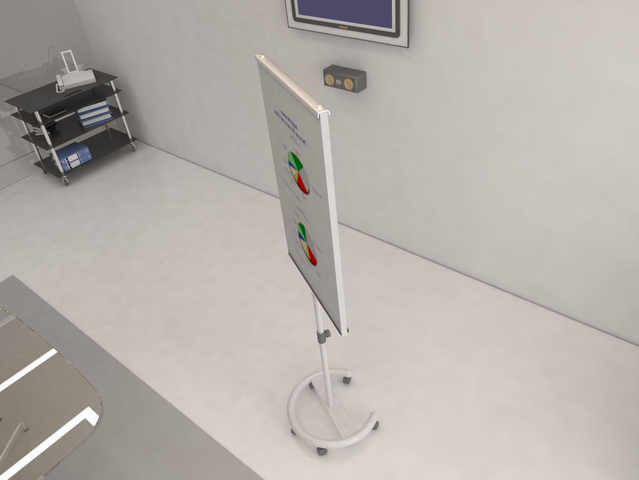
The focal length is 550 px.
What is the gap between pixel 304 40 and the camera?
4.01m

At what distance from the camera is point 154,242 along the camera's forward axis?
4889 millimetres

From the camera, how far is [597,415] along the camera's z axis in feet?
10.4

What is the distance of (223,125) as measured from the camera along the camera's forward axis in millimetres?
5247

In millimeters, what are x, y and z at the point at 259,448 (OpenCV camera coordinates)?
(-347, 1200, 3192)

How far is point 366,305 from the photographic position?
13.2 feet

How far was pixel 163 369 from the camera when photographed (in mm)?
3728

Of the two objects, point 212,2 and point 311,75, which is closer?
point 311,75

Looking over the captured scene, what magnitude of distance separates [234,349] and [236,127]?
7.31 ft

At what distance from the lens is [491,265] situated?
3.97 meters

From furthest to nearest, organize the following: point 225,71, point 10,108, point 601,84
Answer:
point 10,108
point 225,71
point 601,84

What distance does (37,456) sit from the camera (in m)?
2.45

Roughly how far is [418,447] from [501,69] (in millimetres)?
2183

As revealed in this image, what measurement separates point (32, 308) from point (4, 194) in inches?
81.9

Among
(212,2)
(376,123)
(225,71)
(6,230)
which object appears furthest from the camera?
(6,230)

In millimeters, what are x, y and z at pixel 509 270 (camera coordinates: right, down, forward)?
(1335, 217, 3888)

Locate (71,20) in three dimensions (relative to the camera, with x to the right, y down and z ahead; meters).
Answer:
(-2.63, -2.32, 5.86)

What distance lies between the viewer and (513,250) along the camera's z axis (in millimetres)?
3768

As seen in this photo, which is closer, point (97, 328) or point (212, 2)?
point (97, 328)

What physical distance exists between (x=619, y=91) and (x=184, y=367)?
10.0 ft

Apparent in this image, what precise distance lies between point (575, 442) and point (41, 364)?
2895 mm

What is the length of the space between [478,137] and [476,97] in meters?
0.26
